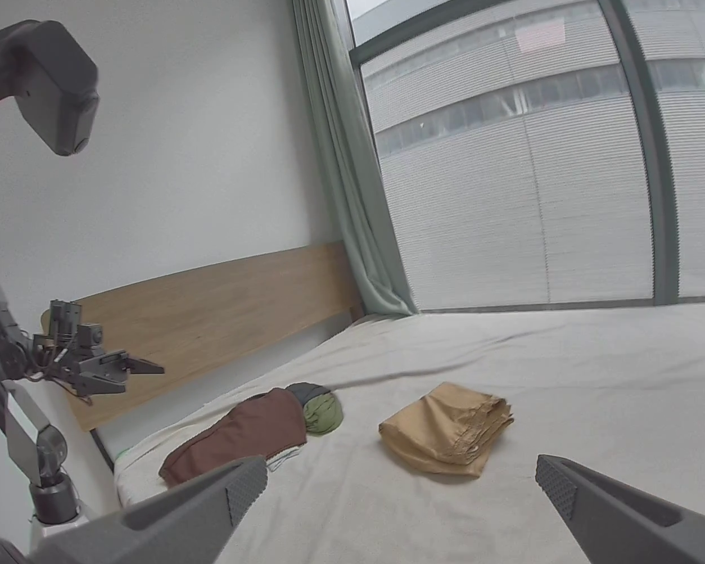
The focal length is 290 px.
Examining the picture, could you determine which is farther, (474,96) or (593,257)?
(474,96)

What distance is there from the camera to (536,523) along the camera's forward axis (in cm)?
26.9

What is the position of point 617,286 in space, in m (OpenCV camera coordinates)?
(1.192, -0.010, 0.994)

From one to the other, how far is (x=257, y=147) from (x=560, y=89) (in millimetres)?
1486

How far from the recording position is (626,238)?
0.948 metres

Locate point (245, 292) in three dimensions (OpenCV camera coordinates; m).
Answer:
(-0.459, 0.038, 1.239)

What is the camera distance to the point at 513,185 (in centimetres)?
123.0

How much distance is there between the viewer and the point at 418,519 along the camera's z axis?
35.5cm

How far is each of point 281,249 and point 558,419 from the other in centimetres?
133.2

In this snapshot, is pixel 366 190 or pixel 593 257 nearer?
pixel 593 257

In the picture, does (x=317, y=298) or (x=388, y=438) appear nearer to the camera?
(x=388, y=438)

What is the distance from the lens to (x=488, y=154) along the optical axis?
127.9 cm

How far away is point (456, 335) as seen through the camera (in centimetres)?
110.6

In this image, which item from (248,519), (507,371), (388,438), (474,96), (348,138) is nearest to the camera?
(248,519)

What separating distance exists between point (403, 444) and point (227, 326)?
2.910ft

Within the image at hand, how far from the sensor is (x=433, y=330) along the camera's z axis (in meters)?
1.234

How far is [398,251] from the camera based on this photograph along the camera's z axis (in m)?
1.558

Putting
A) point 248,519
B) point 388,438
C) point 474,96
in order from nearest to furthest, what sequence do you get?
point 248,519
point 388,438
point 474,96

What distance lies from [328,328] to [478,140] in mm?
1248

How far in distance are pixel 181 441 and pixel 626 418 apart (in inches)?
44.94

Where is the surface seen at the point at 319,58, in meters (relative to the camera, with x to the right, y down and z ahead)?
(-0.235, -1.329, 1.536)

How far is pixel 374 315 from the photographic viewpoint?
66.70 inches

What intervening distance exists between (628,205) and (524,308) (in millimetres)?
702
